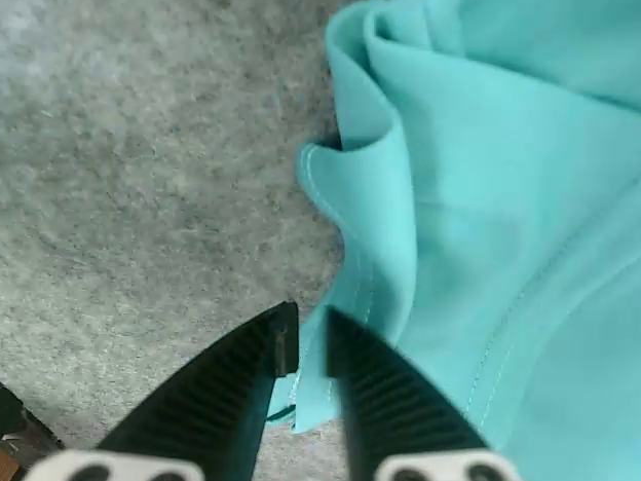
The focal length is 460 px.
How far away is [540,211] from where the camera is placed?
13.0cm

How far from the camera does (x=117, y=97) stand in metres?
0.124

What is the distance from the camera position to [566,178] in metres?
0.124

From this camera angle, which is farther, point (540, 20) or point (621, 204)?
point (621, 204)

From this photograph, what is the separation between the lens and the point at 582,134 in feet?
0.382

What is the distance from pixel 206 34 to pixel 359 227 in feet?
0.200

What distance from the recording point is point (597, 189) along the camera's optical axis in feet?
0.408

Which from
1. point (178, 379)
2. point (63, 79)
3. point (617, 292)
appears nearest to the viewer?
point (178, 379)

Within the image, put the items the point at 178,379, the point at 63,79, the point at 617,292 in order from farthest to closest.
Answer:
the point at 617,292 > the point at 63,79 > the point at 178,379

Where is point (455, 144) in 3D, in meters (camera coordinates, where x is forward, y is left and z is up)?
(0.118, -0.034, 0.024)

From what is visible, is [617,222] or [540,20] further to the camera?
[617,222]

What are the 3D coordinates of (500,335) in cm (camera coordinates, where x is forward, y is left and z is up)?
(15.2, -5.9, -3.1)

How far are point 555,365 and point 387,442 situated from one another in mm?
102

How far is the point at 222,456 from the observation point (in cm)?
8.0

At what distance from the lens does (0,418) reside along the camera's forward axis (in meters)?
0.217

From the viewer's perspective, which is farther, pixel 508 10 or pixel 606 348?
pixel 606 348

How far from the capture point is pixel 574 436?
18.3 cm

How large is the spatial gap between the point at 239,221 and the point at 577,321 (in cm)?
11.2

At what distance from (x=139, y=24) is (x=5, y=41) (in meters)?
0.036

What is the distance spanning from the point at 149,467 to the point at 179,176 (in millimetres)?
84

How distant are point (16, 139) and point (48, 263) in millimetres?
46

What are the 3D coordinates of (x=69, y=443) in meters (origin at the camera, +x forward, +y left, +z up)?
(0.236, 0.126, -0.102)

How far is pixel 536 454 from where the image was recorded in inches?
7.29
